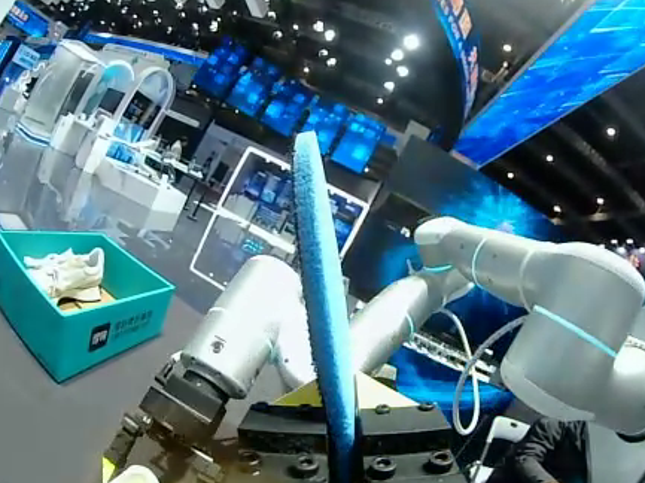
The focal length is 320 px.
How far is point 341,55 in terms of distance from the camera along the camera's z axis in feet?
18.43

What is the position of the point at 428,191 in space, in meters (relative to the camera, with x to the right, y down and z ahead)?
(0.777, -0.379, 2.236)

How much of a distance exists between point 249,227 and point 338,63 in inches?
152.76

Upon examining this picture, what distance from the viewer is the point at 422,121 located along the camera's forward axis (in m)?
6.31

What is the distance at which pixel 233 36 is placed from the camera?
6.31 meters

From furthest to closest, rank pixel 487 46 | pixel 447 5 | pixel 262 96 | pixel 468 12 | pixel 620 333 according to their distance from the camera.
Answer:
pixel 262 96, pixel 487 46, pixel 468 12, pixel 447 5, pixel 620 333

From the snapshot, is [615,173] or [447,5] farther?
[615,173]

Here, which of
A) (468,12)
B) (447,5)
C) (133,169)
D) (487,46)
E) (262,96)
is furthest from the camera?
(262,96)

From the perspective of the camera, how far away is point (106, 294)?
2.334ft

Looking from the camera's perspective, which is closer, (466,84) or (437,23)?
(437,23)

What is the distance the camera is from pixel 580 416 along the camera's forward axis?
0.659ft

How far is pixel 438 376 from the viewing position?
2034 millimetres

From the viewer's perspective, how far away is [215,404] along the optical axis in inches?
11.42

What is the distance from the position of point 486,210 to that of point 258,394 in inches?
83.64

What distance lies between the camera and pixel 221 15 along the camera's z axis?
212.15 inches

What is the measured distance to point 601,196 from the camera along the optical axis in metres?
4.52

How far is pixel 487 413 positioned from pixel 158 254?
4.11 metres

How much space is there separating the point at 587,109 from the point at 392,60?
352.1cm

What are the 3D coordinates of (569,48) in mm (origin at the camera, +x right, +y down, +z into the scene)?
(2702, -2305, 2244)

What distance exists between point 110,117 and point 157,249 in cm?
272.8

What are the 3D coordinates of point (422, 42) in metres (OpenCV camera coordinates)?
(1.511, -3.283, 4.221)

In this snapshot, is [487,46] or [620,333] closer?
[620,333]

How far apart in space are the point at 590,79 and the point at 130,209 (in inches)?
259.42
